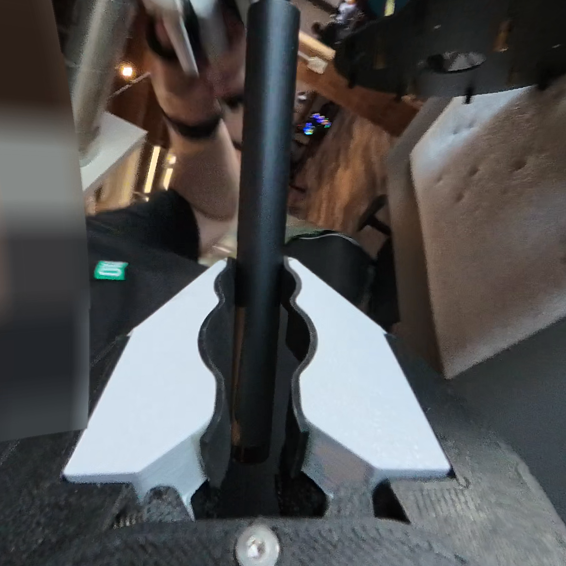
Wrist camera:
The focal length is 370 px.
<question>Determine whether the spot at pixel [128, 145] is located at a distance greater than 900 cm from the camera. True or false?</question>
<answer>False.</answer>
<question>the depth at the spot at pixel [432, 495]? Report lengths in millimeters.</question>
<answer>About 61 mm.</answer>
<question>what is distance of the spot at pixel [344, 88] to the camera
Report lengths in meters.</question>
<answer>About 3.201 m.</answer>
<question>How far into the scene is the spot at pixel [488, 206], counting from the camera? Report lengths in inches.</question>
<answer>About 11.0 in.</answer>
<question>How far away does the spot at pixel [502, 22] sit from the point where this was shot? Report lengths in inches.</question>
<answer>About 8.1 in.</answer>
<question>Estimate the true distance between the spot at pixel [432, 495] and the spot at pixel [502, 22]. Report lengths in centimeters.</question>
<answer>About 24.1 cm.</answer>
